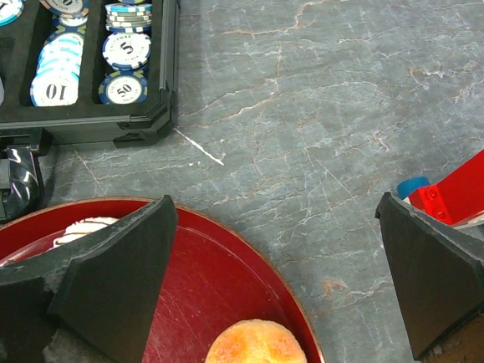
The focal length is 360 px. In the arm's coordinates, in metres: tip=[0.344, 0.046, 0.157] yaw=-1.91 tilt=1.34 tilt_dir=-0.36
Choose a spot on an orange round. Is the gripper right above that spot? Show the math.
Orange round: at (257, 341)
Going straight down, the gripper lands at: (266, 261)
Error right in the picture ≈ -0.005 m
Error up in the picture ≈ -0.052 m
Picture right, in the arm's axes = (cos(yaw), sin(yaw)) = (cos(-1.91), sin(-1.91)) = (-0.333, -0.943)
Picture up, in the arm's axes = (-sin(yaw), cos(yaw)) = (0.943, -0.333)
Move = error right · picture right + error up · picture up = -0.005 · (-0.333, -0.943) + (-0.052) · (0.943, -0.333) = (-0.047, 0.022) m
Goal = tip + move = (0.344, 0.046) + (-0.047, 0.022) = (0.297, 0.068) m
Length of the move = √((-0.047)² + 0.022²) = 0.052 m
Lined up (within 0.02 m)? 0.052 ≥ 0.02, so no
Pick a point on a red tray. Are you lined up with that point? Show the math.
Red tray: at (224, 288)
Going straight down, the gripper lands at: (266, 261)
Error right in the picture ≈ -0.030 m
Error up in the picture ≈ -0.016 m
Picture right, in the arm's axes = (cos(yaw), sin(yaw)) = (cos(-1.91), sin(-1.91)) = (-0.333, -0.943)
Picture up, in the arm's axes = (-sin(yaw), cos(yaw)) = (0.943, -0.333)
Move = error right · picture right + error up · picture up = -0.030 · (-0.333, -0.943) + (-0.016) · (0.943, -0.333) = (-0.005, 0.034) m
Goal = tip + move = (0.344, 0.046) + (-0.005, 0.034) = (0.339, 0.080) m
Length of the move = √((-0.005)² + 0.034²) = 0.034 m
Lined up (within 0.02 m)? 0.034 ≥ 0.02, so no
